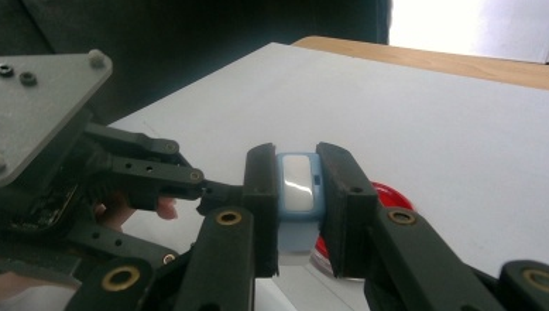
### Which object, the surface at (318, 289) or the surface at (277, 24), has more distance to the camera?
The surface at (277, 24).

### Check which of the surface at (387, 159) and the surface at (321, 120) is farther from the camera.
The surface at (321, 120).

### How much further away from here is the surface at (529, 21) than the surface at (332, 102) in cm?
~87.6 cm.

### What's the range from the camera to the surface at (510, 257) in cm?
~19.0 cm.

### The surface at (529, 21) from the surface at (332, 102), distance in cm?
~139.2 cm.

### What's the length of the vector from the surface at (321, 120) to the surface at (510, 257) in cm?
~21.2 cm.

### How much distance lies between the surface at (387, 159) and the surface at (318, 289), point to point in cm?
~13.7 cm.

